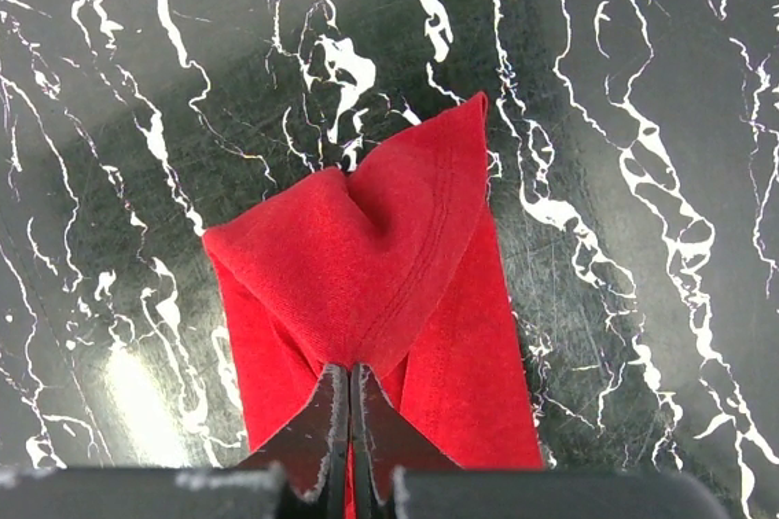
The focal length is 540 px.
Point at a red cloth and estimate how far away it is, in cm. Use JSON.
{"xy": [370, 265], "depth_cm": 20.2}
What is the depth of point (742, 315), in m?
0.30
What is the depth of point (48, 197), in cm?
34.8
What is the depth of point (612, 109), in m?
0.29
